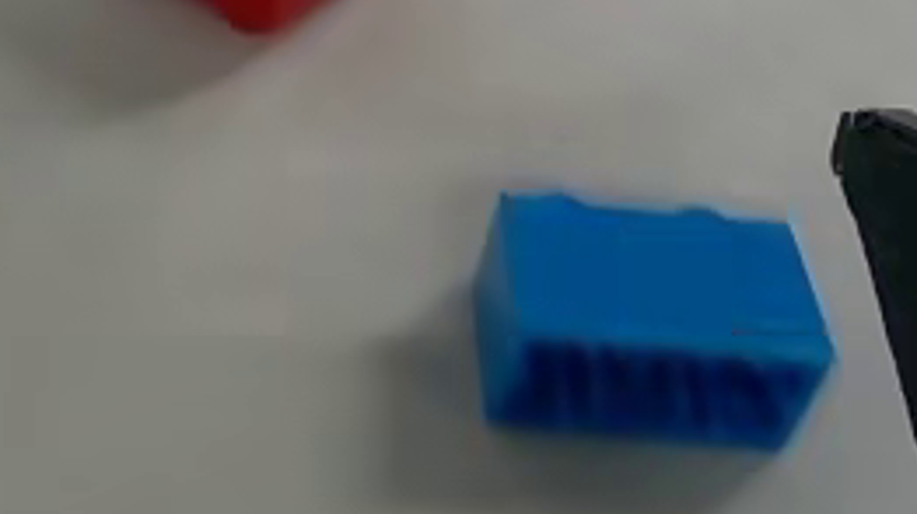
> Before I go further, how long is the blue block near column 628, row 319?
~3.5 cm
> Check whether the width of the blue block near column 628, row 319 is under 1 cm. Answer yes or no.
No
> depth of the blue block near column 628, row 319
~13.7 cm
